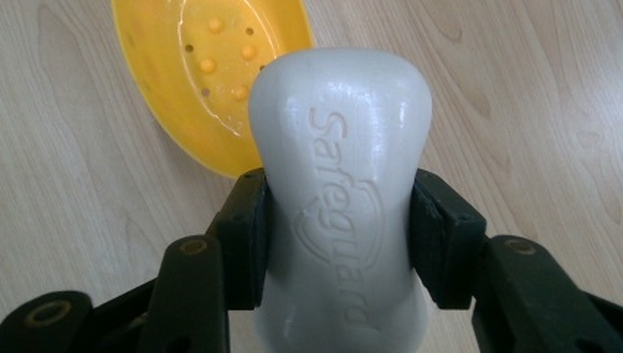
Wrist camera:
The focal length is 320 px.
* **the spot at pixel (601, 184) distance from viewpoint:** 204 mm
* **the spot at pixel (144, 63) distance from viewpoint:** 138 mm
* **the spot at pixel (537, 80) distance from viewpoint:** 202 mm
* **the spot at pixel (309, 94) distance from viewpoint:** 70 mm
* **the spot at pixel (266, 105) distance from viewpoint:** 74 mm
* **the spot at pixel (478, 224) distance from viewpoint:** 67 mm
